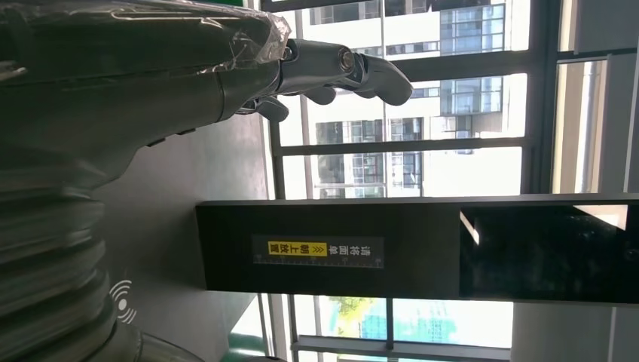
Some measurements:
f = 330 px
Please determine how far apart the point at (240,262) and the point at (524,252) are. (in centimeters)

39 centimetres

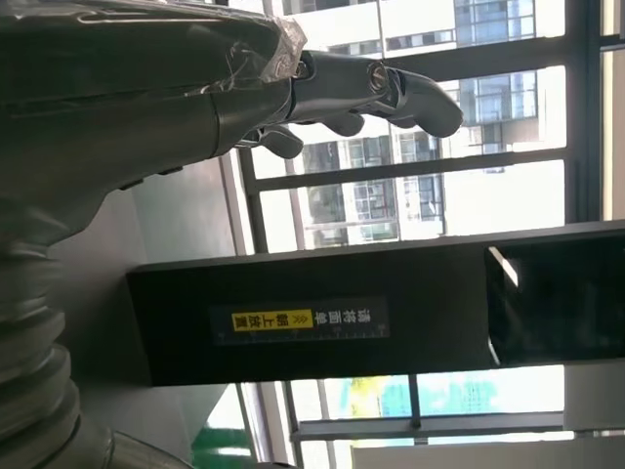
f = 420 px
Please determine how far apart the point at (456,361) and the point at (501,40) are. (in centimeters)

230 centimetres

